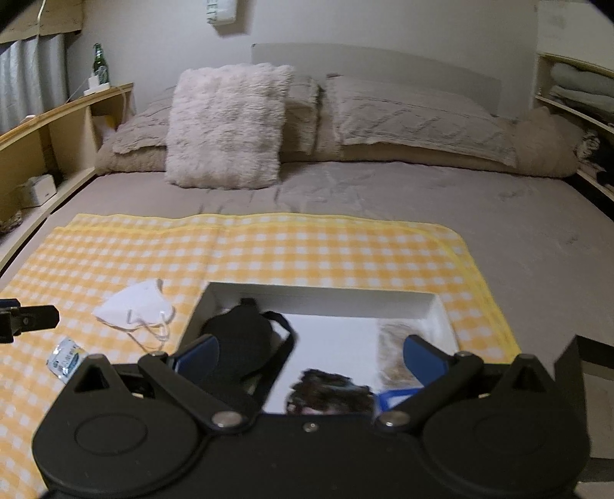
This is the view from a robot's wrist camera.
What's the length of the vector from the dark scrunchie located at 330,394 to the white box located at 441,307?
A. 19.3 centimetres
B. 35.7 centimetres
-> A
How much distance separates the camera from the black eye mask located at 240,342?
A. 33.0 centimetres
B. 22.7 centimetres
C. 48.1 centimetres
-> A
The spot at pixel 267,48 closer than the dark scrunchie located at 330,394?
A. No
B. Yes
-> A
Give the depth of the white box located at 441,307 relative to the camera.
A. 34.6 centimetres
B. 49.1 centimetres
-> A
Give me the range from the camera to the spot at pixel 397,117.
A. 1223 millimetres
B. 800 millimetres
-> B
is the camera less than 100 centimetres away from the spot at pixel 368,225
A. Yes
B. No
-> A
